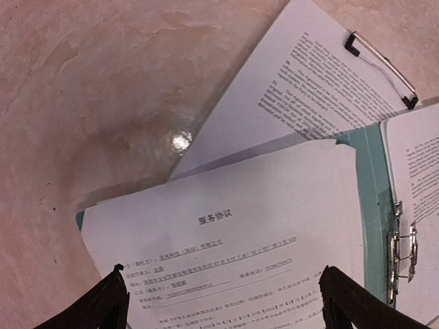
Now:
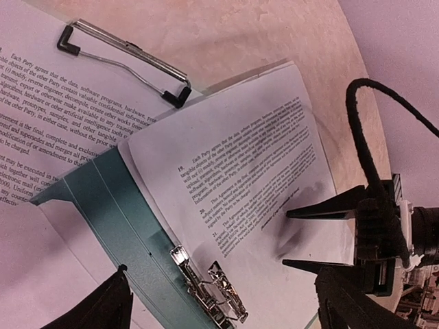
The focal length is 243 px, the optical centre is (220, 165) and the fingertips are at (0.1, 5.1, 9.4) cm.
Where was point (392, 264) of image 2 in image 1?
out of view
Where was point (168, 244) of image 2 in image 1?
[389, 201]
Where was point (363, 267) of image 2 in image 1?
out of view
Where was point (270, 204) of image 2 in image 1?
out of view
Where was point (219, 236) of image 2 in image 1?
[416, 207]
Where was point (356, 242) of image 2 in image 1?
out of view
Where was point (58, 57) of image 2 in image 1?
[345, 54]
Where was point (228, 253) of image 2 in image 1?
[416, 223]
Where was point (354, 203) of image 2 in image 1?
out of view
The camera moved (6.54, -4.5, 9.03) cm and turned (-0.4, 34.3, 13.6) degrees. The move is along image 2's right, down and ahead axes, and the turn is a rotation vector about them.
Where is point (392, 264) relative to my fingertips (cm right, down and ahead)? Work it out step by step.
In image 1: out of view, so can't triangulate
Estimated depth ≈ 15.1 cm
Right of the camera ≈ 14.1 cm
Down from the camera ≈ 8.1 cm
From the fingertips = (right, down, depth) - fingertips = (14.1, 8.1, 15.1) - (0.1, 5.1, 9.4) = (14.0, 3.0, 5.7) cm
Between the fingers? no
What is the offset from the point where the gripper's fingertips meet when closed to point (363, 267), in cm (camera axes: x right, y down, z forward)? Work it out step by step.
In image 1: out of view, so can't triangulate
Estimated depth ≈ 16.3 cm
Right of the camera ≈ 11.8 cm
Down from the camera ≈ 8.4 cm
From the fingertips = (right, down, depth) - fingertips = (11.8, 8.4, 16.3) - (0.1, 5.1, 9.4) = (11.7, 3.3, 6.9) cm
Between the fingers? no
